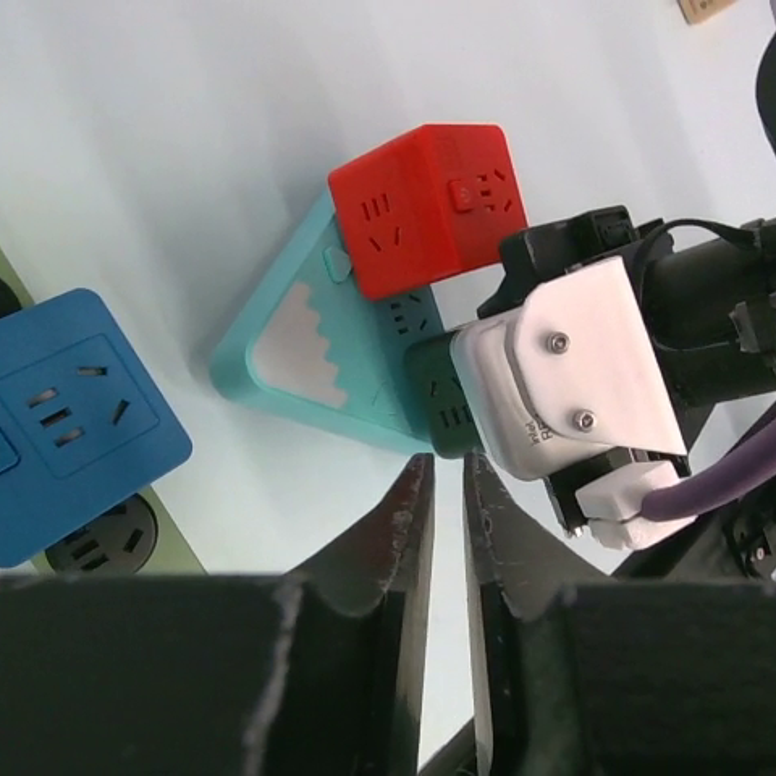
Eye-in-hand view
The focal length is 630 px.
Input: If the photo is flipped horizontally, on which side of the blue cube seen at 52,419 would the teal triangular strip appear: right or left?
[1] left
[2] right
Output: 1
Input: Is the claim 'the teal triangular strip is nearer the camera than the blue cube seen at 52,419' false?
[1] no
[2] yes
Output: 2
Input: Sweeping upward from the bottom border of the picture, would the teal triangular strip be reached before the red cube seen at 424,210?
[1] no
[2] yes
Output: 2
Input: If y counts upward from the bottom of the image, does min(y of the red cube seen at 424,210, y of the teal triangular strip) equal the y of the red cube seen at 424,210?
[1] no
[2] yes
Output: 1
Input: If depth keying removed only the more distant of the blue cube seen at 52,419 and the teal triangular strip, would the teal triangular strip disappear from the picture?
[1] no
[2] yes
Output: 2
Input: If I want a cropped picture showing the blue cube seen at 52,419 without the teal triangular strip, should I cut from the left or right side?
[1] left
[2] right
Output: 2
